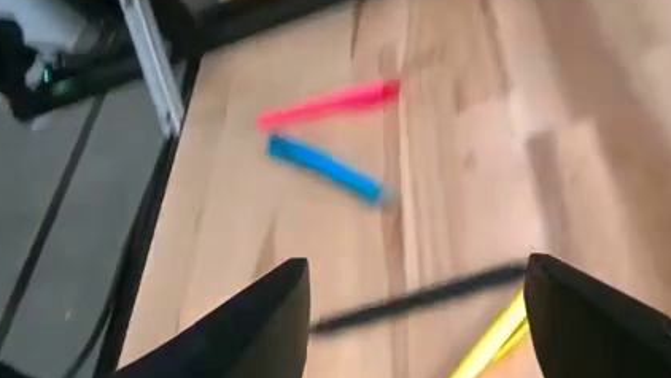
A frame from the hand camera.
- The spot at (339, 145) is how far from the camera?
- 16.3 in.
- The spot at (258, 121) is how far from the camera?
- 18.7 in.
- The spot at (624, 111) is how far from the camera?
- 12.5 in.
